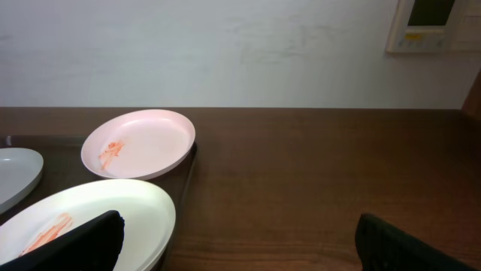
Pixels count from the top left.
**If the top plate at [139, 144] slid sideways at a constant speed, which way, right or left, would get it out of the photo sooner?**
Left

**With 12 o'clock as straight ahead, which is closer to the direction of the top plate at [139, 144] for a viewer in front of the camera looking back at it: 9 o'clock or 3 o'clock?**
3 o'clock

